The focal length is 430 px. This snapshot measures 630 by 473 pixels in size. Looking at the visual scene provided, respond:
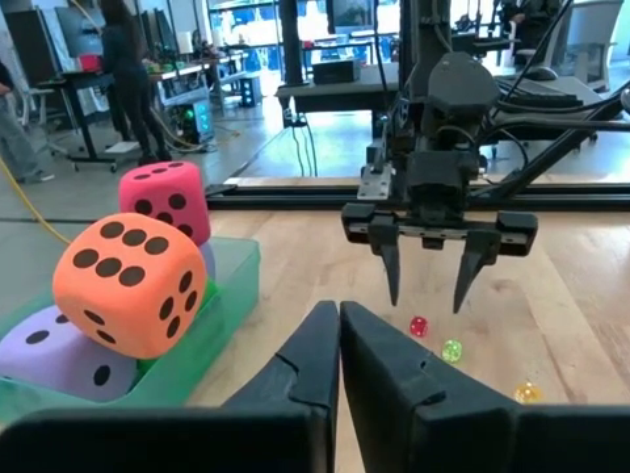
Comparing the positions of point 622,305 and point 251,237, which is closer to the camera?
point 622,305

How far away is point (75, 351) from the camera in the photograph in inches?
12.61

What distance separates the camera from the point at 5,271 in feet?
7.608

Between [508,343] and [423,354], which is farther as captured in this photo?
[508,343]

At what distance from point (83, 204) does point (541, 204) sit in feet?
10.971

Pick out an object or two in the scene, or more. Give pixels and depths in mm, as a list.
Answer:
- orange die [130, 284]: 269 mm

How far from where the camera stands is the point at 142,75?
3.452 m

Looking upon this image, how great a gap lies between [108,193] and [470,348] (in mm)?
3554

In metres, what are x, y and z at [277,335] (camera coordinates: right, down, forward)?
(-0.040, 0.104, 0.443)

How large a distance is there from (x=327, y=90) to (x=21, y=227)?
2.774 meters

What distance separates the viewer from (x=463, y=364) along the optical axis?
38.8 centimetres

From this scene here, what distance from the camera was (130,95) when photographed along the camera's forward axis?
3.459 meters

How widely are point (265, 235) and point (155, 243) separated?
37.2 centimetres

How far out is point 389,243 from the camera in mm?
419

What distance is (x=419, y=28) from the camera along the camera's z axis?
19.21 inches

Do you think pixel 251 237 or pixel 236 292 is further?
pixel 251 237

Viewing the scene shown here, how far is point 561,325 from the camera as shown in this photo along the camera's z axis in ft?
1.409

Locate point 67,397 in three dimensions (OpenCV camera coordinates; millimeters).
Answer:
(-174, 113, 288)
